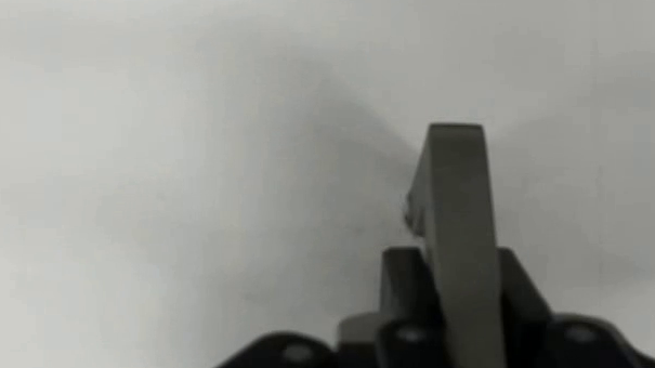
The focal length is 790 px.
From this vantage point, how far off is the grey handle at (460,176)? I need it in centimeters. 15.9 centimeters.
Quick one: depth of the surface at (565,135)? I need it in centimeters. 20.8 centimeters.
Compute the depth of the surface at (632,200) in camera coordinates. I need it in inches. 7.9 inches.
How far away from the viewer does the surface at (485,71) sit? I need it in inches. 8.5 inches.
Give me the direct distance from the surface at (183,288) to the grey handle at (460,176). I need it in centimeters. 7.2 centimeters.
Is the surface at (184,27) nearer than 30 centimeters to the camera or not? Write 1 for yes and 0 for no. 1
